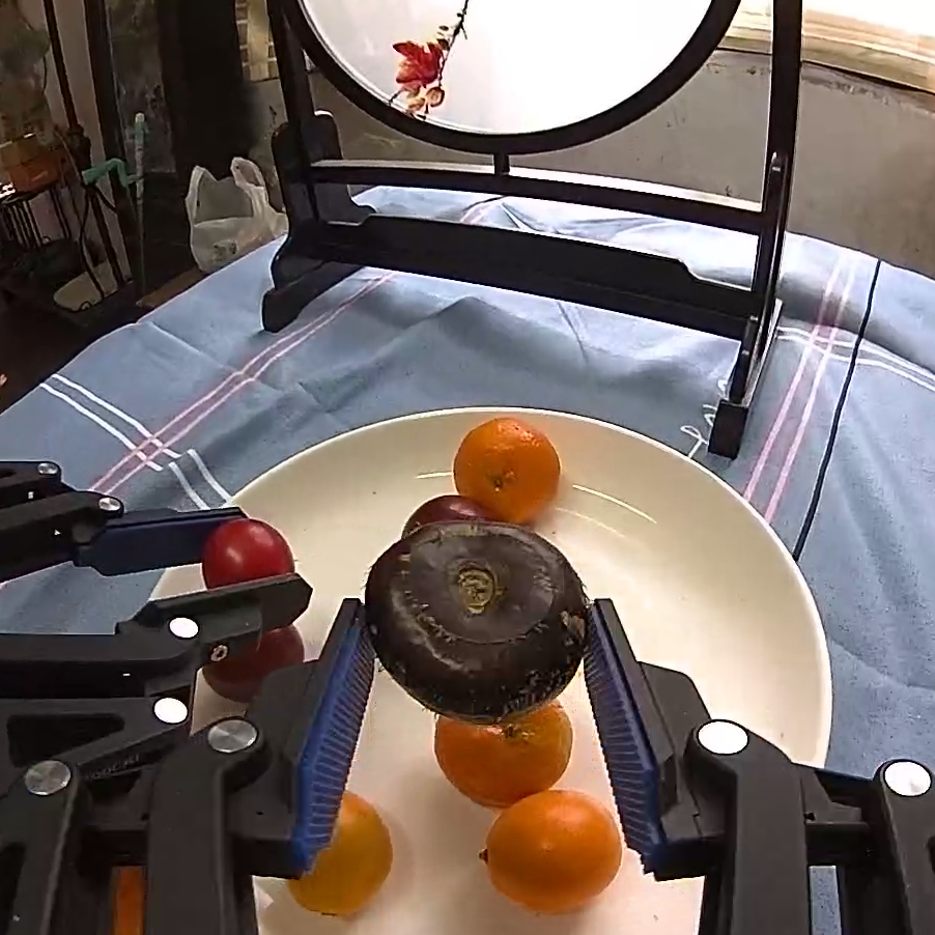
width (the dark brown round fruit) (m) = 0.040
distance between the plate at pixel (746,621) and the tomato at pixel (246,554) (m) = 0.178
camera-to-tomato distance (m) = 0.178
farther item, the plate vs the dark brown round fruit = plate
